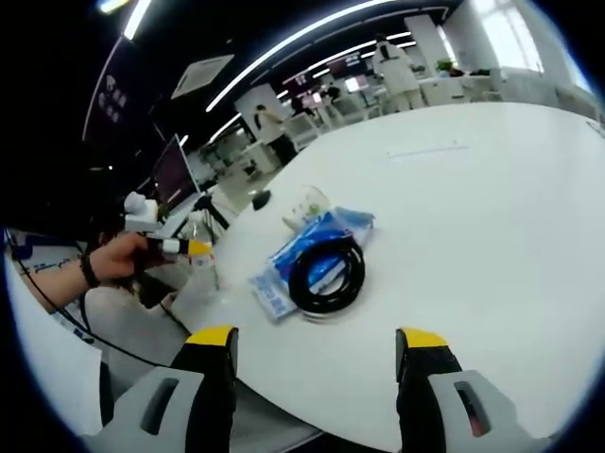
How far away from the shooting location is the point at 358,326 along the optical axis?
0.208 m

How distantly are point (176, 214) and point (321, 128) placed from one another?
2.663m

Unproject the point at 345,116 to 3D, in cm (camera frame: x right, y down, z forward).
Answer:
(47.9, -167.0, 243.8)

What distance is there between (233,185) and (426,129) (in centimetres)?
458.0

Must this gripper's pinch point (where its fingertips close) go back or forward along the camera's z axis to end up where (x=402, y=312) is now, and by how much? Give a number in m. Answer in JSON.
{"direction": "forward", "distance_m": 0.066}

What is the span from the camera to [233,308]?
1.099 ft

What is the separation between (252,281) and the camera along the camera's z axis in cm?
31.9

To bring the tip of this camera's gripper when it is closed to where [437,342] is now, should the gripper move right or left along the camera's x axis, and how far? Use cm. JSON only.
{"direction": "right", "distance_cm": 5.3}

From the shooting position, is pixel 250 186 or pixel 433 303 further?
pixel 250 186

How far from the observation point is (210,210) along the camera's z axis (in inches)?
29.95

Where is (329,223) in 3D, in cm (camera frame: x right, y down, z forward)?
(2.9, -1.9, 32.0)

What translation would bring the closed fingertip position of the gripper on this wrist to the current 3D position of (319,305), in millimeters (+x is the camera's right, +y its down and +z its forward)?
(-2, 33, 113)

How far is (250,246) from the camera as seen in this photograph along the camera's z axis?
0.476 meters

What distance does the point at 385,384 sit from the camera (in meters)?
0.143

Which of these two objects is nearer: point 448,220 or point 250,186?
point 448,220

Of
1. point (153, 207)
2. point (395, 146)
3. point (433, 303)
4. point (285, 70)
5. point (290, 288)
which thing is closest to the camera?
point (433, 303)

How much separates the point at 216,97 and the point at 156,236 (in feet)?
16.232

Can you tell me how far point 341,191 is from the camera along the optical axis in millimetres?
462

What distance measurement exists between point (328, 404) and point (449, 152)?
1.764 ft

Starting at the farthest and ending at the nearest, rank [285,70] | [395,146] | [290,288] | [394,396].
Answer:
[285,70] → [395,146] → [290,288] → [394,396]

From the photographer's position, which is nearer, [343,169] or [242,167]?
[343,169]

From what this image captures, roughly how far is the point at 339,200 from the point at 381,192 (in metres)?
0.096

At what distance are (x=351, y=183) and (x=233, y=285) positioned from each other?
359 mm

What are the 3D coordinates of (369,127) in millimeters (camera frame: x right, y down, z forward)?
(265, -493, 800)

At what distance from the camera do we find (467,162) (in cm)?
31.2

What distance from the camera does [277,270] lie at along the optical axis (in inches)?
11.47

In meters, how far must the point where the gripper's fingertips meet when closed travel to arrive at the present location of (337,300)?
0.110
